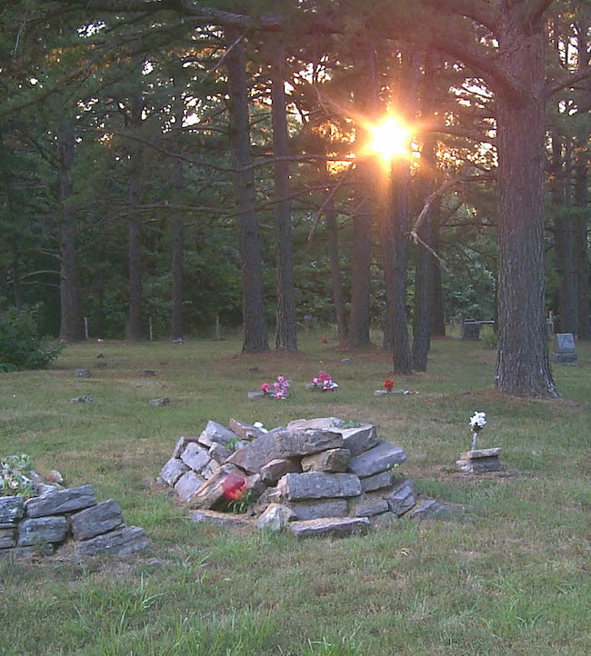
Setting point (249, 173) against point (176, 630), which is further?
point (249, 173)

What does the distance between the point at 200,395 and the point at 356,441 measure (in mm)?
7279

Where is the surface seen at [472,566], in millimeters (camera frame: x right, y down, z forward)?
(1000, 1350, 4539)

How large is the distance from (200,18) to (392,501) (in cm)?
763

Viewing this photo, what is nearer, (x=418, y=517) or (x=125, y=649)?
(x=125, y=649)

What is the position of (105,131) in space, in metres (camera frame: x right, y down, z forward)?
(-4.37, -4.51, 18.39)

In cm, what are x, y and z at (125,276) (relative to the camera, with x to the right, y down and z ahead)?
(-811, -244, 3816)

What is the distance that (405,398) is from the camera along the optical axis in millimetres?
12453

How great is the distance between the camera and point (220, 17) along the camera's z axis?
10281 mm

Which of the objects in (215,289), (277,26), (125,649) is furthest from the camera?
(215,289)

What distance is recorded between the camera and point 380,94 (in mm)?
19016

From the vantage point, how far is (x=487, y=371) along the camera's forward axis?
674 inches

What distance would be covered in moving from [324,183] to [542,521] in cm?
1674

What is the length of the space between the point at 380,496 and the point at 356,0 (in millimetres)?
6317

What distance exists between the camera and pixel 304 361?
19.0 meters

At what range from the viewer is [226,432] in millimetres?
7234

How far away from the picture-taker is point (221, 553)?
477 centimetres

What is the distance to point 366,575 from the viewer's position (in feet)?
14.3

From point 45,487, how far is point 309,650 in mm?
2972

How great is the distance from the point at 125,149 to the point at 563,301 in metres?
15.3

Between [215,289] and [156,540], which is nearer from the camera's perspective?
[156,540]

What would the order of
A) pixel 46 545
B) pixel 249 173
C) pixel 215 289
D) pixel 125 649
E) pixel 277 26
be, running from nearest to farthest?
pixel 125 649 < pixel 46 545 < pixel 277 26 < pixel 249 173 < pixel 215 289

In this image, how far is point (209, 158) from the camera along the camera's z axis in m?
27.5
